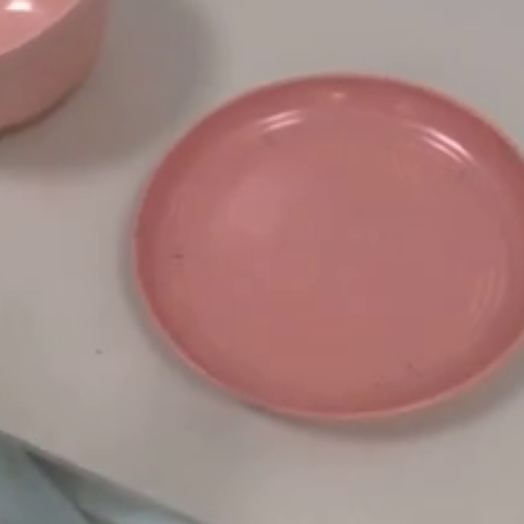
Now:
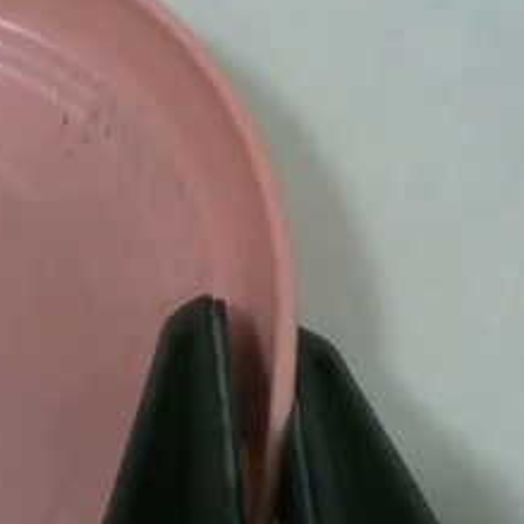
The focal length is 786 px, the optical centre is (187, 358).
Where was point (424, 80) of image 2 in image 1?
out of view
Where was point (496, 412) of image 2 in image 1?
out of view
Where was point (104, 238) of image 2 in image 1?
[449, 213]
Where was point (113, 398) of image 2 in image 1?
[456, 271]
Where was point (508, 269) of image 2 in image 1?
out of view
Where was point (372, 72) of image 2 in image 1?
out of view
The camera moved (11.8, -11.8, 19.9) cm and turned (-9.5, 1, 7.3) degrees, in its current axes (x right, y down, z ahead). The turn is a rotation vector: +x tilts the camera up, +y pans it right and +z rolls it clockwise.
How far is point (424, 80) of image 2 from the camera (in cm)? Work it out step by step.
Same point in image 1: out of view, so can't triangulate
Depth ≈ 15.5 cm
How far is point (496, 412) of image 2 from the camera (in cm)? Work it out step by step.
Same point in image 1: out of view, so can't triangulate
Depth ≈ 13.4 cm
